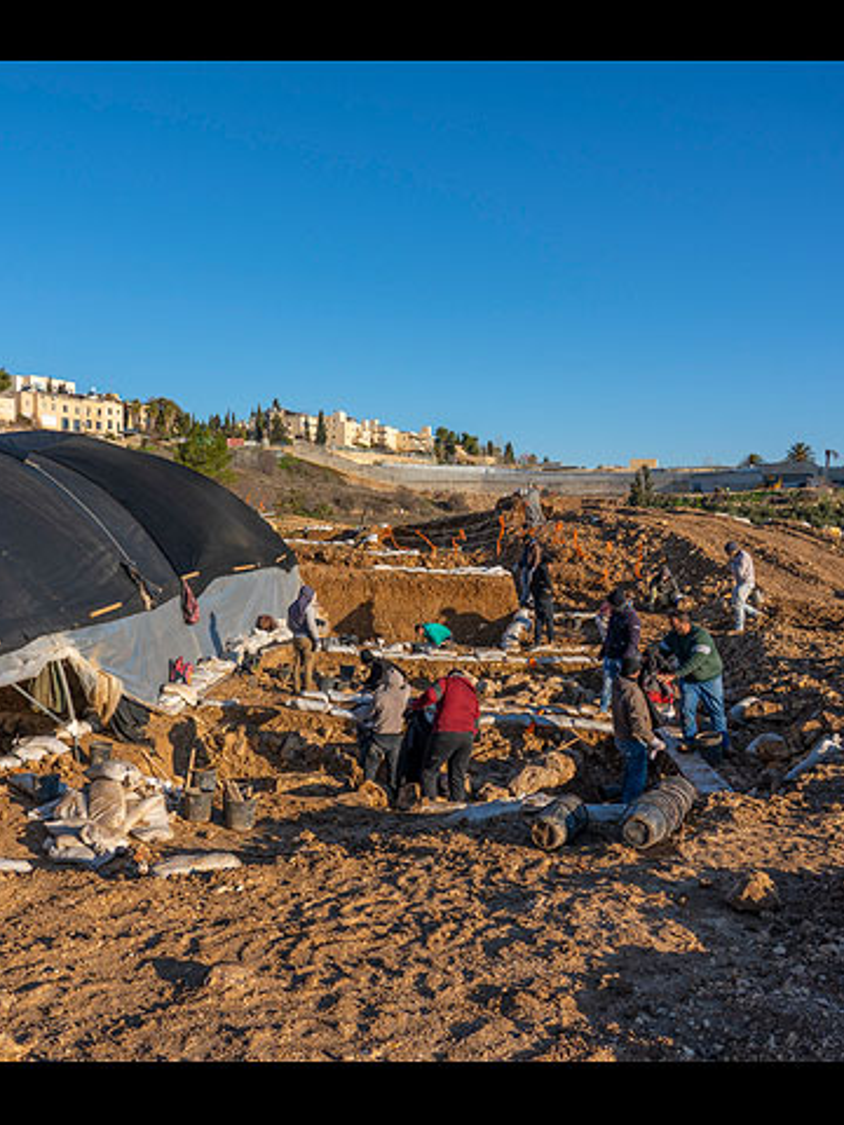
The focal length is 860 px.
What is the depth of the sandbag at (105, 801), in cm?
659.2
